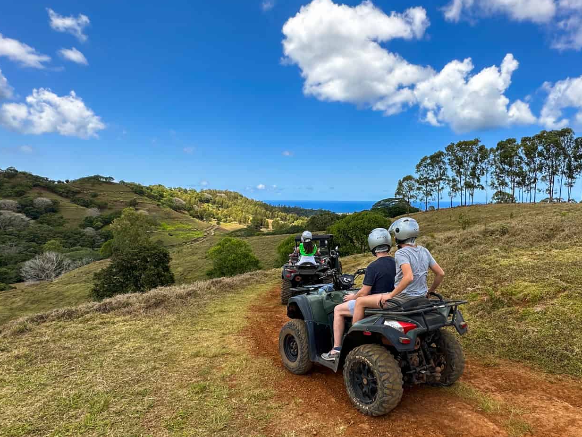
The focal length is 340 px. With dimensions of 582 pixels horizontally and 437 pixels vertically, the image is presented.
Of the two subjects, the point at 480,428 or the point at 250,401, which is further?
the point at 250,401

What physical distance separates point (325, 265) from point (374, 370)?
6.67 m

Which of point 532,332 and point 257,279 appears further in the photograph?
point 257,279

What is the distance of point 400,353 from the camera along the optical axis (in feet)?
14.0

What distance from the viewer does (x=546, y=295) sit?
683 centimetres

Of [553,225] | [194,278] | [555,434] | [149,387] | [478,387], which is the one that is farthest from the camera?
[194,278]

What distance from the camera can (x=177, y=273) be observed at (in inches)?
2199

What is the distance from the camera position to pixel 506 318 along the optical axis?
668 cm

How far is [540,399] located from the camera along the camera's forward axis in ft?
13.6

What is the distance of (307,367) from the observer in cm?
570

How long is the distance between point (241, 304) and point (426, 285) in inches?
315

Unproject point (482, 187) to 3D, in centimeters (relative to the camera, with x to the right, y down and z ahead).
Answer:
(4143, -641, 6658)

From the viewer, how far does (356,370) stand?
4.46 meters

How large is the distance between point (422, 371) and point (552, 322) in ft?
13.2

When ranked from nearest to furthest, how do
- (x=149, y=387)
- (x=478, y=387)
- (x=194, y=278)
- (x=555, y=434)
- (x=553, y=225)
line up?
(x=555, y=434) → (x=478, y=387) → (x=149, y=387) → (x=553, y=225) → (x=194, y=278)

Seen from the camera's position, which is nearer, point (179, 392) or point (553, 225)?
point (179, 392)

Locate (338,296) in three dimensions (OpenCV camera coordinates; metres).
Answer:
(0.89, 1.40, 5.75)

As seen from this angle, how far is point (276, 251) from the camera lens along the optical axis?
59079 mm

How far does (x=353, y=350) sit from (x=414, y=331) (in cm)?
94

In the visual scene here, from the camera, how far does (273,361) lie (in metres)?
6.53

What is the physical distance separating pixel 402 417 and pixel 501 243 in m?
11.0

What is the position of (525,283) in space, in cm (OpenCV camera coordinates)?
(602, 170, 760)

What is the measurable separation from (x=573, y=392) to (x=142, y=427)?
6.03 metres
